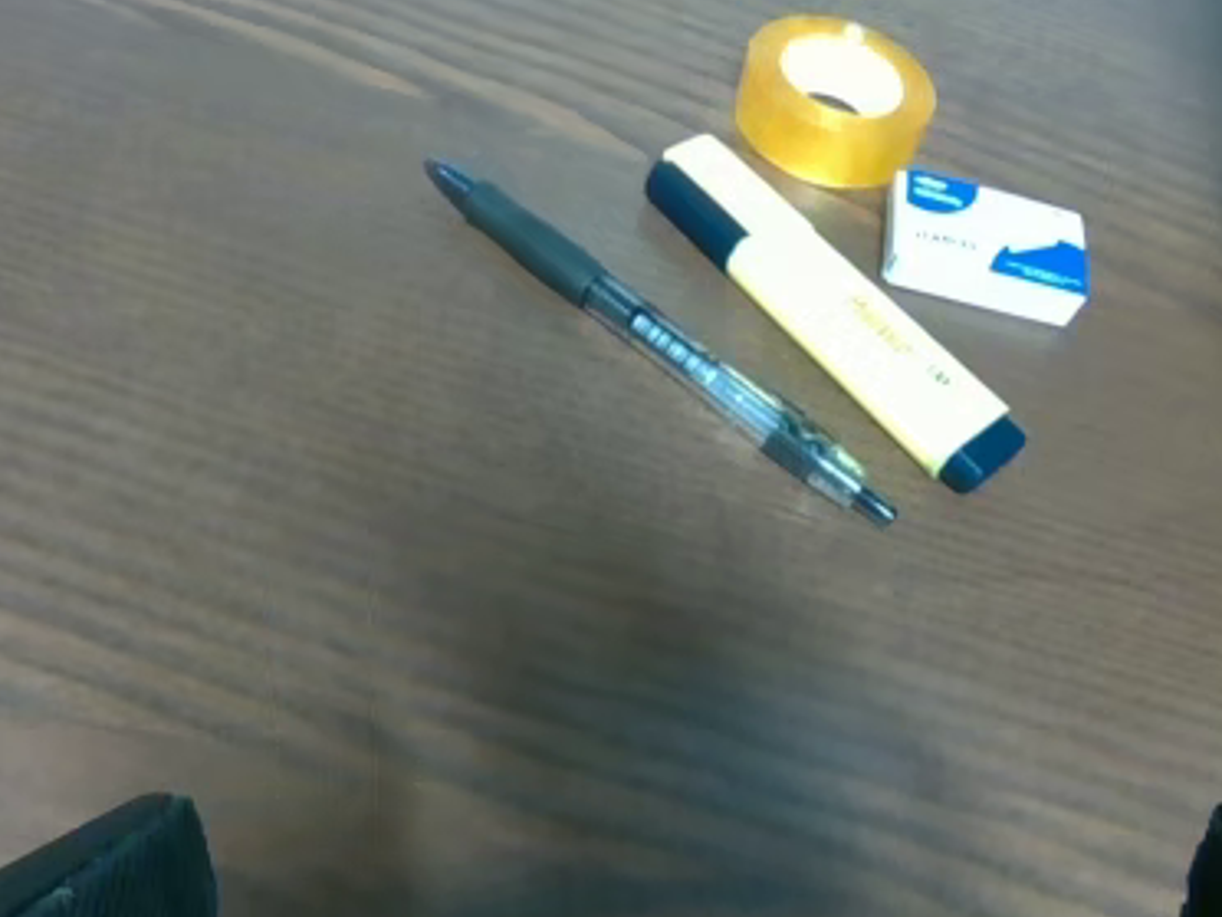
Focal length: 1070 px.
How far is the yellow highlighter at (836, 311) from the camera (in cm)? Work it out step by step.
Actual span: about 11.6 cm
Opposite edges: (669, 148), (998, 469)
Span in the image = sqrt((998 - 669)^2 + (469 - 148)^2) = 460 px
Distance = focal length * actual span / span in the image = 1070 * 11.6 / 460 = 27.0 cm
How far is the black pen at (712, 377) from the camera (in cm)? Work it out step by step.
Actual span: about 14.4 cm
Opposite edges: (433, 162), (893, 517)
Span in the image = sqrt((893 - 433)^2 + (517 - 162)^2) = 581 px
Distance = focal length * actual span / span in the image = 1070 * 14.4 / 581 = 26.5 cm
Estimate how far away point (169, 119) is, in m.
0.264
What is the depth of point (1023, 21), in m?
0.374
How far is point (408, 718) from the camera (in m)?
0.197
